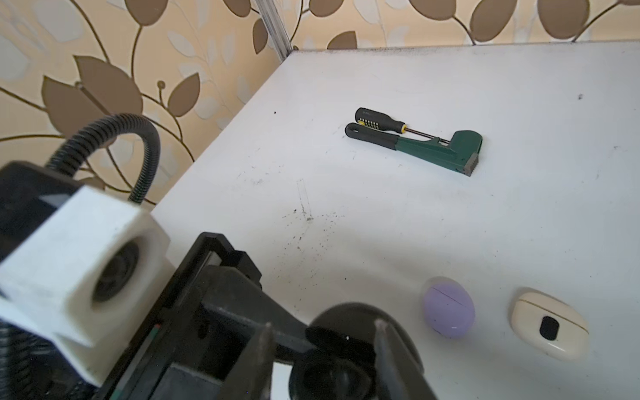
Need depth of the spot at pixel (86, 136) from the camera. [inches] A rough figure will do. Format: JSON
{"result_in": 5}
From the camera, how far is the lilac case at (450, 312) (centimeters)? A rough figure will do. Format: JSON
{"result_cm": 31}
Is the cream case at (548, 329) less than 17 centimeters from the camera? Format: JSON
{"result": false}
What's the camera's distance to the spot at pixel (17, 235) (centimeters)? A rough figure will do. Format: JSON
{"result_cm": 8}
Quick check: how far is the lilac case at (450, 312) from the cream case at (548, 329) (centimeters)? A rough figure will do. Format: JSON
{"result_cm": 8}
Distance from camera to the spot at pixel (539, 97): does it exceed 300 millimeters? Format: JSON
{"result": true}
